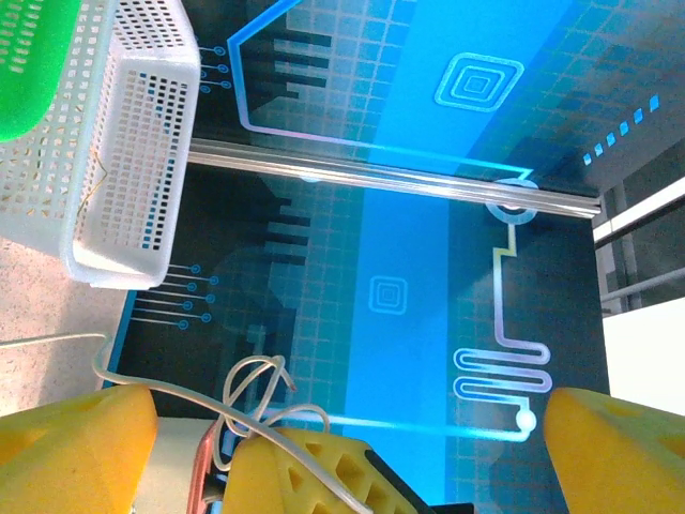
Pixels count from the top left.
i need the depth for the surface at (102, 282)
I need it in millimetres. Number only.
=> 403
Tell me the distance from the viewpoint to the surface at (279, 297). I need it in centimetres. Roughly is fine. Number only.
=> 81
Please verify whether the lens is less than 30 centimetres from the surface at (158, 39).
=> Nope.
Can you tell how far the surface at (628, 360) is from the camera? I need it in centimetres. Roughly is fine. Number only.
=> 209
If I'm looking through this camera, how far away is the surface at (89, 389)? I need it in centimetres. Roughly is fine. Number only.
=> 62
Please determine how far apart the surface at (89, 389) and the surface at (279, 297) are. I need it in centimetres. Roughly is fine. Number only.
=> 34
